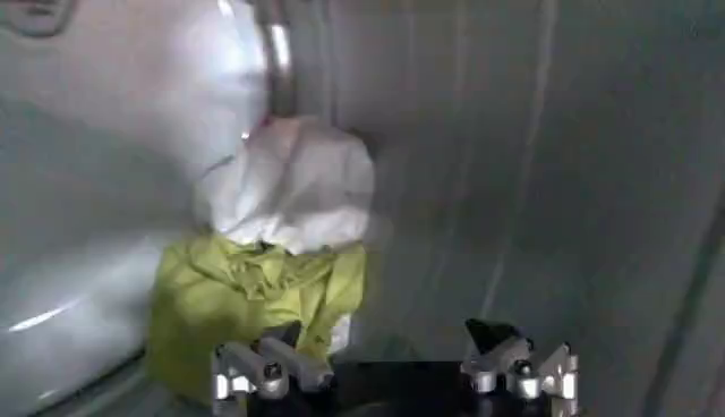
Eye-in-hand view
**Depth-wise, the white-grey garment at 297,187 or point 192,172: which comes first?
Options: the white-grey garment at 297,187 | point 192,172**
the white-grey garment at 297,187

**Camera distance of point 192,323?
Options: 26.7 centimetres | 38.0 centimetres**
38.0 centimetres

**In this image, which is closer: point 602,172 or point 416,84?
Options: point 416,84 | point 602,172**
point 602,172

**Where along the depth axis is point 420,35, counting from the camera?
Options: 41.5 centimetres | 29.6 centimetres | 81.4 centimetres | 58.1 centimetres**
29.6 centimetres

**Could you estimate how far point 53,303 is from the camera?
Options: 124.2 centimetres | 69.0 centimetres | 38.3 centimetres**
38.3 centimetres

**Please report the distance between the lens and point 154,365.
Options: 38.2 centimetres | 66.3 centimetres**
38.2 centimetres

